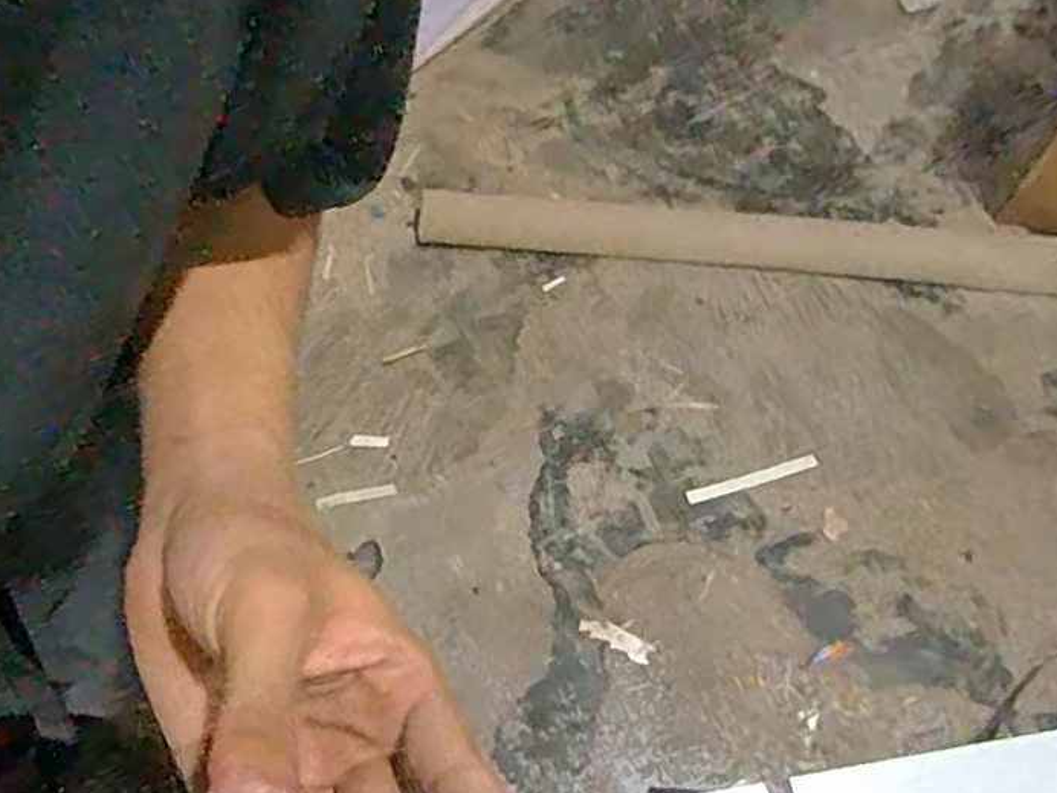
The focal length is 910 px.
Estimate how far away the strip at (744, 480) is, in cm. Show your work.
Edge pixels: (686, 500), (818, 459)
True size ≈ 20.2 cm
Size in pixels = √((818 - 686)² + (500 - 459)²) = 138 px
Depth = focal length · true size / size in pixels = 910 · 20.2 / 138 = 133.2 cm
